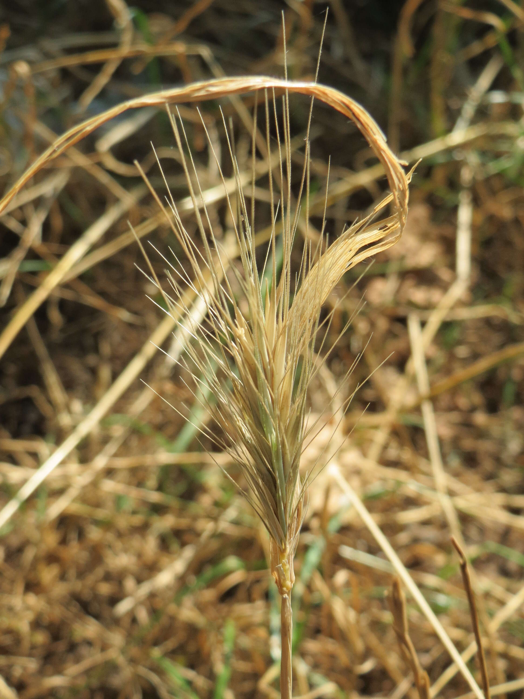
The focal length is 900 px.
depth of the tan colored husk at 272,319:
0.132 m
